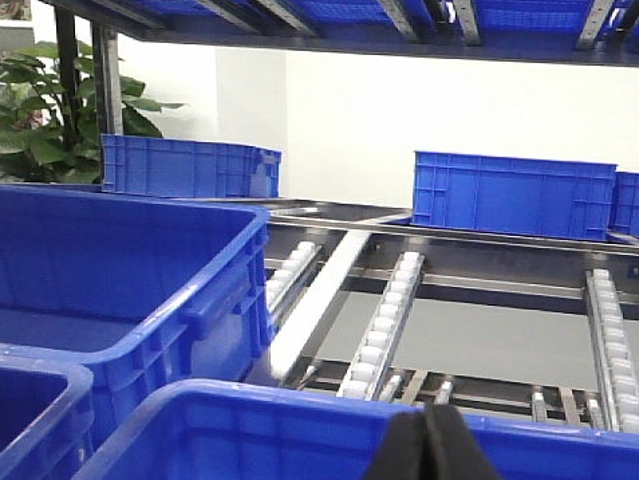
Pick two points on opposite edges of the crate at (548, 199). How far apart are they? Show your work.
Real span ≈ 42.2 cm
Edge pixels: (414, 188), (610, 202)
Span in pixels = sqrt((610 - 414)^2 + (202 - 188)^2) = 196 px
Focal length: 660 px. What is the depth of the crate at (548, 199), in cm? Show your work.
Depth = focal length * real span / span in pixels = 660 * 42.2 / 196 = 142.1 cm
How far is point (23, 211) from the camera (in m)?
0.783
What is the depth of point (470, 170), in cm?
143.1
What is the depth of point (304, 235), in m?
1.105
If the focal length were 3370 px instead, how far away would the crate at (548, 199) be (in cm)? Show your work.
Depth = focal length * real span / span in pixels = 3370 * 42.2 / 196 = 725.6 cm
